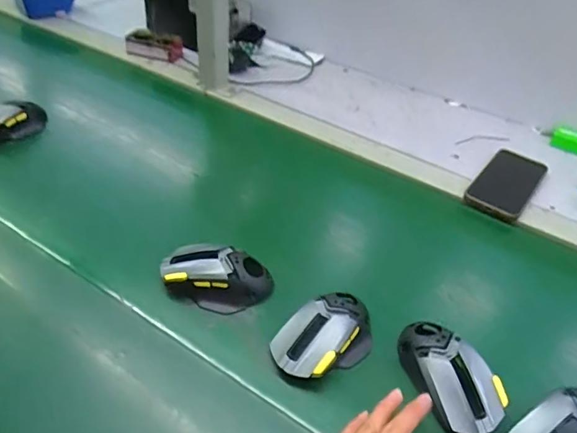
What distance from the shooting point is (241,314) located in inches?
20.03

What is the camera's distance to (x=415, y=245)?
0.87 meters

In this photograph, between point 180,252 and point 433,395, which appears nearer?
point 433,395

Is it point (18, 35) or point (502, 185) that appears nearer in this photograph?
point (502, 185)

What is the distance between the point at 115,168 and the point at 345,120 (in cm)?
48.0

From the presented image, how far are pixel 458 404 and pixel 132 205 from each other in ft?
2.61

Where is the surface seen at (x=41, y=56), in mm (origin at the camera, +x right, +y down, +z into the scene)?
(-497, -323, 974)

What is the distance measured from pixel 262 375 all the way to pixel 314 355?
6.0cm

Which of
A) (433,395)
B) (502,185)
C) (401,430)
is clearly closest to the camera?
(401,430)

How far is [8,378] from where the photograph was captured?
0.44 m

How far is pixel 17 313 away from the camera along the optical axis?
1.609 feet

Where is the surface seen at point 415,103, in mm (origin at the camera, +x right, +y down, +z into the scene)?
(229, -204, 872)

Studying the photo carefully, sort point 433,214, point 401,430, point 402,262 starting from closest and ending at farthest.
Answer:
point 401,430 → point 433,214 → point 402,262

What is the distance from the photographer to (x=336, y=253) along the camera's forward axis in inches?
40.30

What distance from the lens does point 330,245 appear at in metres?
1.02

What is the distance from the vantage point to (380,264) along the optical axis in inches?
38.11

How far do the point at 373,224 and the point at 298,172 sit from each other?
179 millimetres

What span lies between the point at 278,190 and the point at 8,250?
509mm

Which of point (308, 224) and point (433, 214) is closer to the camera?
point (433, 214)

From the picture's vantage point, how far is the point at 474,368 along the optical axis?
1.439ft

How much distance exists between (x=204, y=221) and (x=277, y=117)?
1.201 ft

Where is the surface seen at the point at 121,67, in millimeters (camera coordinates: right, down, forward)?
(-310, -278, 900)

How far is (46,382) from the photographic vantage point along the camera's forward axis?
0.45 metres
